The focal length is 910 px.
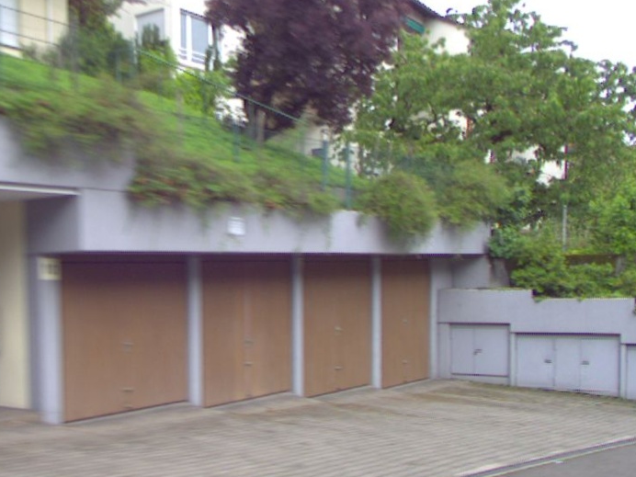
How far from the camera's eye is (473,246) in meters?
20.8

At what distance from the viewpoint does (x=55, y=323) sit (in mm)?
10803

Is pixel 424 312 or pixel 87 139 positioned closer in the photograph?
pixel 87 139

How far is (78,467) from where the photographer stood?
7.76 m

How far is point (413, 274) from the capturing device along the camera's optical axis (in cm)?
2004

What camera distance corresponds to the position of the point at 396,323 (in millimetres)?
19297

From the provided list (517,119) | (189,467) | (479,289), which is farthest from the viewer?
(517,119)

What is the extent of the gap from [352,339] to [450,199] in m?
3.92

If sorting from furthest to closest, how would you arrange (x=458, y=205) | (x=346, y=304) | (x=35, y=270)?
(x=458, y=205), (x=346, y=304), (x=35, y=270)

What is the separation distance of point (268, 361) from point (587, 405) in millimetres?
5956

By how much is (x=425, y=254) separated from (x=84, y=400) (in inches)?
422

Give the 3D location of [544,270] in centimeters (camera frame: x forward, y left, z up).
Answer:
(2070, -455, -70)

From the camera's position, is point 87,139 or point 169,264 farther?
point 169,264

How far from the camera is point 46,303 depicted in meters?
10.7

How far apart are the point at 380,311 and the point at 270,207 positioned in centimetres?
548

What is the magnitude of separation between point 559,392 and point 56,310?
11.8 meters

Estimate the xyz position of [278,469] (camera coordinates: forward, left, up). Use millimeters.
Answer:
(8473, 353, -2055)

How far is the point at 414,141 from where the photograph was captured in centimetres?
2015

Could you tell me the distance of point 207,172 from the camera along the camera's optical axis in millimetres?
12216

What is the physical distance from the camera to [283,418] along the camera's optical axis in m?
12.5

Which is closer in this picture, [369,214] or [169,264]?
[169,264]

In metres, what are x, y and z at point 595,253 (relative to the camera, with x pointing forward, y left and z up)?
(20.91, -5.57, -0.36)

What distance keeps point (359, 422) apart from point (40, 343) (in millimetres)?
4642
